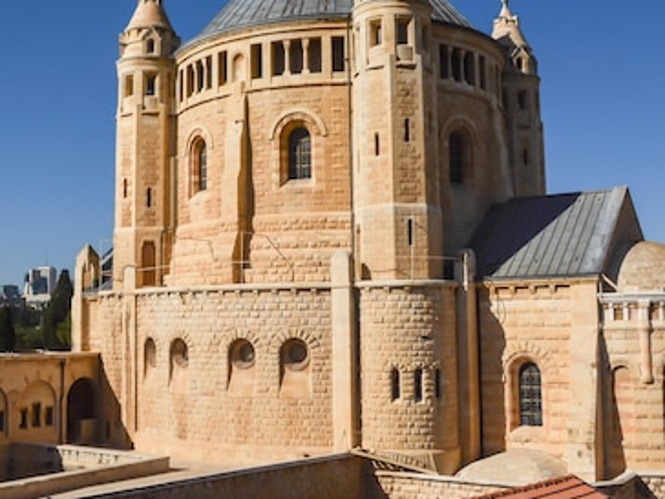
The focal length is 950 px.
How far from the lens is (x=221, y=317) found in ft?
109

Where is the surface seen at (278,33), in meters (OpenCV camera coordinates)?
(-1.99, -7.97, 34.90)

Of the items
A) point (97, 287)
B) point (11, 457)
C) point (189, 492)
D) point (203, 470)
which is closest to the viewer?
point (189, 492)

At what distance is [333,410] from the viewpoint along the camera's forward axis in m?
31.5

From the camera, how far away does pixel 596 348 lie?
95.7 feet

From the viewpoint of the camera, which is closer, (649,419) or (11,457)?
(649,419)

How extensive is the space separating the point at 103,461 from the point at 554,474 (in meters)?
14.5

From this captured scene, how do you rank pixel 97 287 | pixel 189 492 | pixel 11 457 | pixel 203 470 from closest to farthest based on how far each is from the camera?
pixel 189 492 < pixel 203 470 < pixel 11 457 < pixel 97 287

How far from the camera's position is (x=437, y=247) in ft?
104

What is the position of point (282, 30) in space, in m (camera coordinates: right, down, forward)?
(-1.85, -8.08, 34.78)

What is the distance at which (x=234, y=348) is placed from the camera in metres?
33.5

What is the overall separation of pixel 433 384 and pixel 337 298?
13.6 ft

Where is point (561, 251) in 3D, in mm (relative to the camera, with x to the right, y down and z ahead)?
(7505, 46, 31628)

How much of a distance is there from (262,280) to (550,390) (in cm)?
1084

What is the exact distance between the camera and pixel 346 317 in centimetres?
3116

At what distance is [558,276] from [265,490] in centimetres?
1125

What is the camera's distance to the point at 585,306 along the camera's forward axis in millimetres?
29710

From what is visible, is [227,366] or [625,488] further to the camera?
[227,366]

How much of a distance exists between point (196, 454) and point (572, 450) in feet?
42.4

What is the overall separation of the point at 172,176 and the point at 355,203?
1004cm

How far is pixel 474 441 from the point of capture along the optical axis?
1229 inches

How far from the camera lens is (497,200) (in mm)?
36862

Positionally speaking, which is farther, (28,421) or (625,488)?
(28,421)
